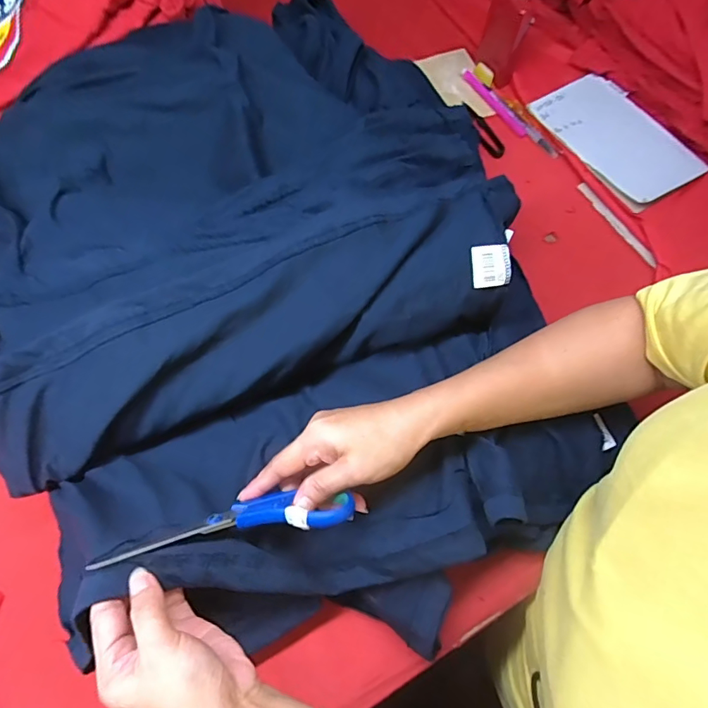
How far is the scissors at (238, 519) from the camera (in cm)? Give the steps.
Opposite edges: (85, 568), (354, 517)
Real size parallel to the image plane ~ 19.3 cm
Apparent size = sqrt((354 - 85)**2 + (568 - 517)**2) = 274 px
Focal length ~ 460 px
Depth = focal length * real size / apparent size = 460 * 19.3 / 274 = 32.4 cm
